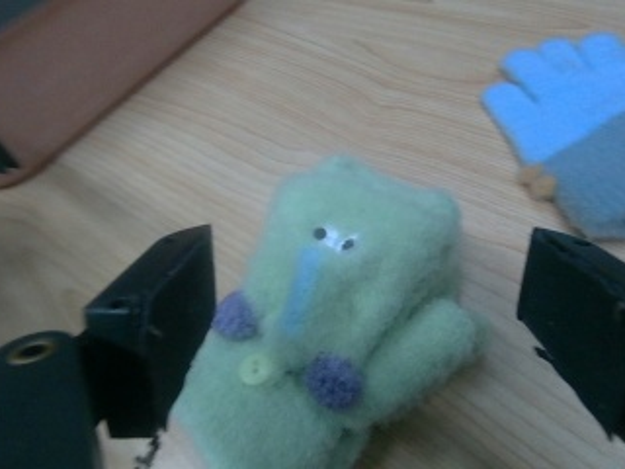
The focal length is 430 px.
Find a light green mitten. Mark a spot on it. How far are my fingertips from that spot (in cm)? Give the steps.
Where the fingertips would meet: at (358, 266), depth ≈ 11.2 cm
Light green mitten: at (344, 333), depth ≈ 12.9 cm
Ahead = object depth - fingertip depth = 12.9 - 11.2 = 1.7 cm
Right of the fingertips ≈ -0.3 cm
Down from the fingertips ≈ 2.1 cm
Straight-line distance = √(ahead² + right² + down²) = √(1.7² + (-0.3)² + 2.1²) = 2.7 cm
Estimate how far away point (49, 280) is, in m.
0.21
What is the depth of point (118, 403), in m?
0.07
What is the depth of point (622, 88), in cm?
19.5
